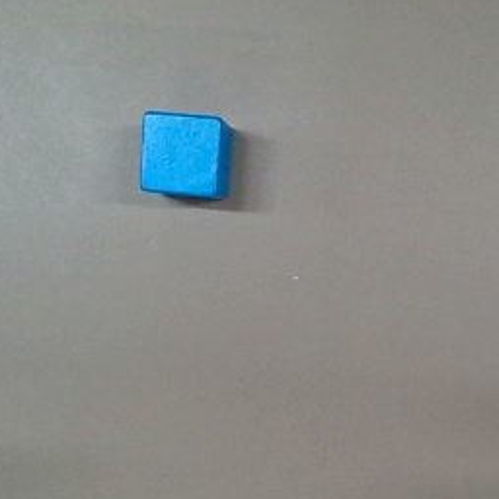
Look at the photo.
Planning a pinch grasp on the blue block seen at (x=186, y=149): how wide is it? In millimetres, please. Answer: About 54 millimetres
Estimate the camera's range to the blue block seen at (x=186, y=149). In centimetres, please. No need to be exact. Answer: About 47 centimetres
